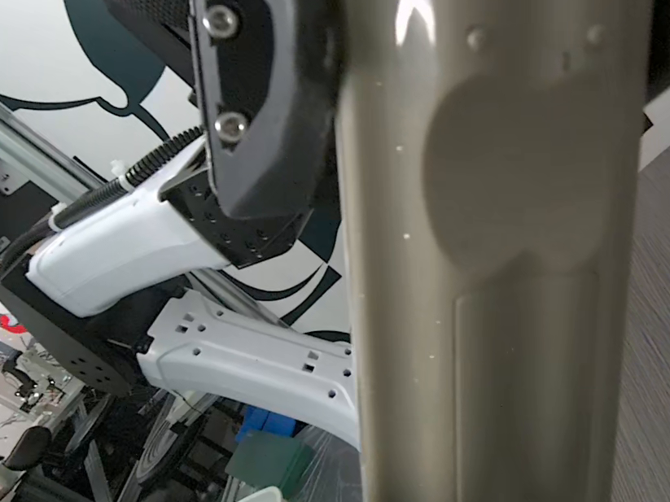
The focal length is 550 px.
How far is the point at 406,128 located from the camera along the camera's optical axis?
0.236 ft

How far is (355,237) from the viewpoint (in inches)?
3.24

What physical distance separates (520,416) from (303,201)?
0.212 feet

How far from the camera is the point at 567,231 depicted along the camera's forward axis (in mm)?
77

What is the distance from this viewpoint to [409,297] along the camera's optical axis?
0.263 feet

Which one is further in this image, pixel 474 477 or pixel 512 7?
pixel 474 477

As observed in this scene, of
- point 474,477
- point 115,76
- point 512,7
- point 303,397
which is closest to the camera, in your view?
point 512,7

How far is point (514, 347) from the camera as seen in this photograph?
80 millimetres

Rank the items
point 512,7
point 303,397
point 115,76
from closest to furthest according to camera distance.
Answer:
1. point 512,7
2. point 303,397
3. point 115,76

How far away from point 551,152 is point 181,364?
0.41m

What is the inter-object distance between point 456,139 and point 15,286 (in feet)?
1.41

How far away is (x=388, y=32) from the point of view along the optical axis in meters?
0.07

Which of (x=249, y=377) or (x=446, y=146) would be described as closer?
(x=446, y=146)

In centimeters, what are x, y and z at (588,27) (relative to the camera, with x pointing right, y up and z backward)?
(3.5, 2.9, -6.9)

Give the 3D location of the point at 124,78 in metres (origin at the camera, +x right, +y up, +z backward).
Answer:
(-0.221, 0.180, -0.641)

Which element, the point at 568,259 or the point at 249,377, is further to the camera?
the point at 249,377

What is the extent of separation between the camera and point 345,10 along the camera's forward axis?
0.07 metres

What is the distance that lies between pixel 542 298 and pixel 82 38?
25.82 inches

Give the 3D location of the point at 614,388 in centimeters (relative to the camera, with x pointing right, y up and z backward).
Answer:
(4.7, -2.2, -8.7)

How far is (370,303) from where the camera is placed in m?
0.08

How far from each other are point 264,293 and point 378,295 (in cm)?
72.5

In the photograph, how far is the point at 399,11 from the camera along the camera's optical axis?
0.07 metres

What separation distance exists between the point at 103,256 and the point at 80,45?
338 mm
